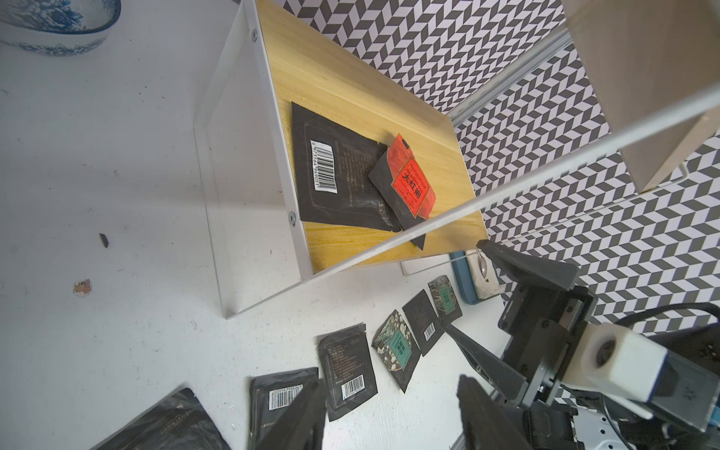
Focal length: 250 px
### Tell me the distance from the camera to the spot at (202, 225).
10.4 in

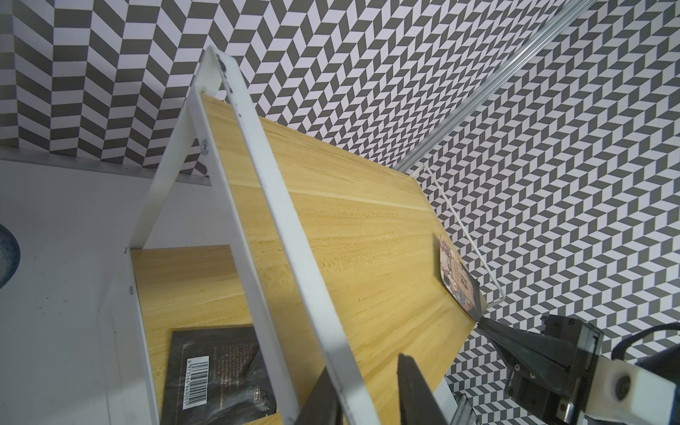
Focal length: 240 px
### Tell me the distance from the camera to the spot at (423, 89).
23.7 in

